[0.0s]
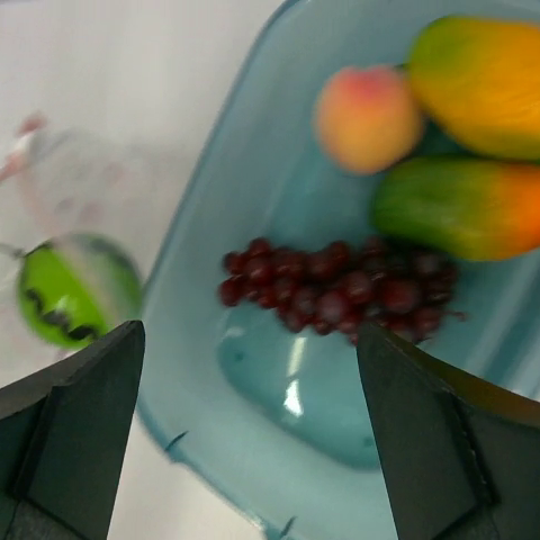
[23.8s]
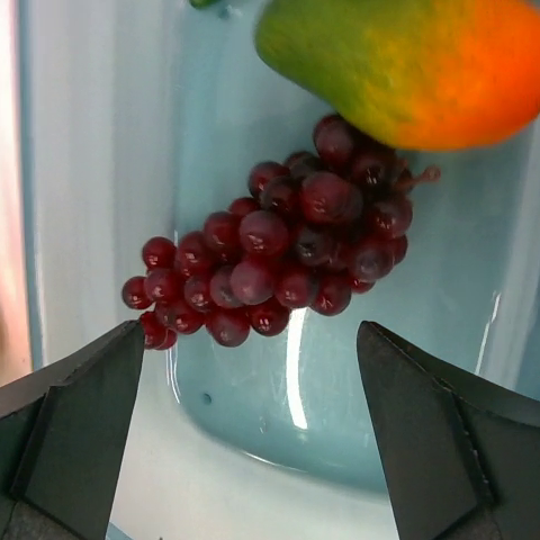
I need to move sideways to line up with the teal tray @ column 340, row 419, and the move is 5.1 cm right.
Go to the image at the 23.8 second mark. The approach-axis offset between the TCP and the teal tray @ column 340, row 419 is 1.8 cm.
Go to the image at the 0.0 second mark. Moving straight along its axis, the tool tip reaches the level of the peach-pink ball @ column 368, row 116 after 18.0 cm.
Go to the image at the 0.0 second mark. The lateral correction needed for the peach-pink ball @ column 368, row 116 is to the right.
